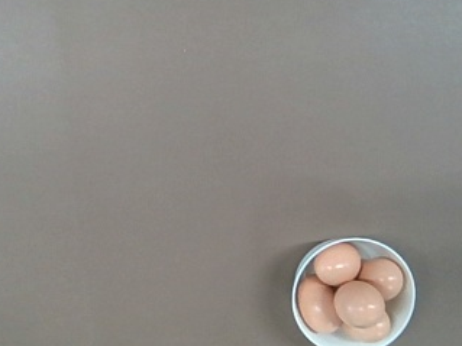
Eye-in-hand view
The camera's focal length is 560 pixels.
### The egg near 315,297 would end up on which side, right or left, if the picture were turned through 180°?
left

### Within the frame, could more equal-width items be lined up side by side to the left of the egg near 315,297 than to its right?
yes

